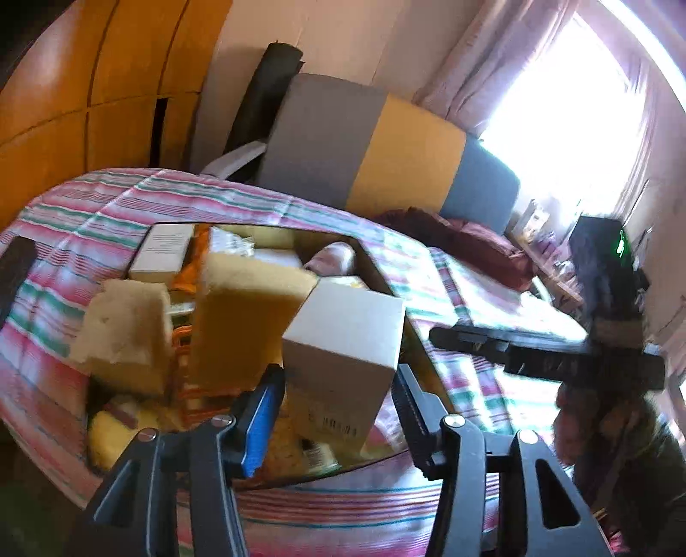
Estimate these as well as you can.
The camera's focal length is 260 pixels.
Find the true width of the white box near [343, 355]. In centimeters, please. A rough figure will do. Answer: 5 centimeters.
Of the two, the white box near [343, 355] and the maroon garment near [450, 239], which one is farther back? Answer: The maroon garment.
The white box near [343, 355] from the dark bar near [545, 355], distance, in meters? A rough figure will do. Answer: 0.10 meters.
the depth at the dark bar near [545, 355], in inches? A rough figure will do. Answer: 4 inches.
